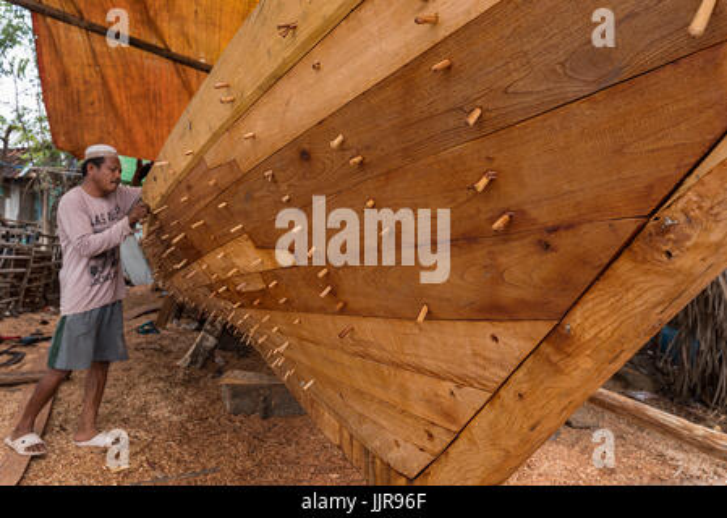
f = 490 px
pixel (337, 243)/pixel (94, 204) farther from lens = pixel (94, 204)
distance from camera to pixel (612, 204) (m) = 1.2
distance between the gray shorts @ (88, 339) and the pink t-shirt @ (93, 248) (m) = 0.5
the pink t-shirt @ (93, 248) depth from viewpoint (m) = 2.7
sensor-to-gray shorts @ (88, 339) distance (m) = 2.8
distance camera to pixel (112, 170) (m) = 2.8
